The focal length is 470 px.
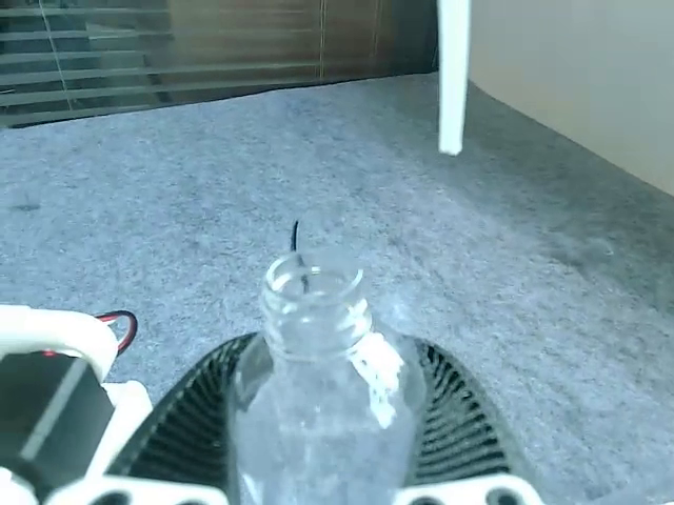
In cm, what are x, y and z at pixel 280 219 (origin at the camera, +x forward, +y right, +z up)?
(40.8, -5.9, 2.9)

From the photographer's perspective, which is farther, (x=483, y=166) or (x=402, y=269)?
(x=483, y=166)

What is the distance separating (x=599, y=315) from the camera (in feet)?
1.087

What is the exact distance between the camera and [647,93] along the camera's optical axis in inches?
18.87

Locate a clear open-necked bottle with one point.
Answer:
(313, 390)

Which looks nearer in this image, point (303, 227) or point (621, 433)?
point (621, 433)

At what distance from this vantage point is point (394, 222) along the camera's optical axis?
41.0 centimetres

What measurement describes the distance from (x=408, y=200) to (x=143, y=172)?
0.255m

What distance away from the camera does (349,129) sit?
0.556m

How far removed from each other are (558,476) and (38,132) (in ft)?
1.896

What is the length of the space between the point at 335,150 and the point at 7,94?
40.0 cm

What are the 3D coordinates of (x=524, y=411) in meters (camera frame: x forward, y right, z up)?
(0.268, 0.099, -0.090)

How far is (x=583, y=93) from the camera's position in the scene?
54.4cm

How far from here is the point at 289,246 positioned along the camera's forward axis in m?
0.379

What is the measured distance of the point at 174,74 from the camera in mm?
633

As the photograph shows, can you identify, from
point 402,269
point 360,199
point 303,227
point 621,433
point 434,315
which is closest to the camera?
point 621,433

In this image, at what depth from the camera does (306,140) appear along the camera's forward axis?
1.744ft

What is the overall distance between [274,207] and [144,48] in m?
0.340
